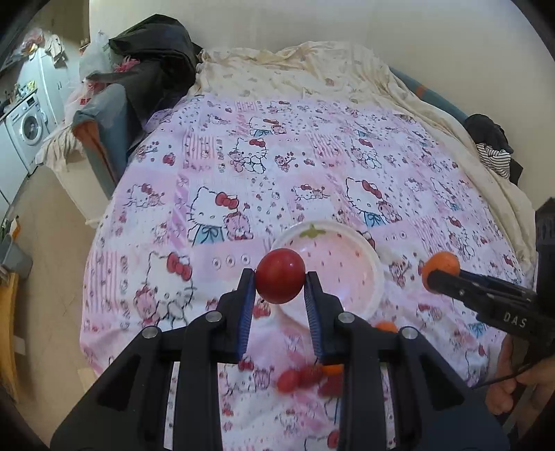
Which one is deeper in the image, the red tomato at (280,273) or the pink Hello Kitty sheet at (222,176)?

the pink Hello Kitty sheet

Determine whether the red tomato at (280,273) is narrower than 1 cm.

no

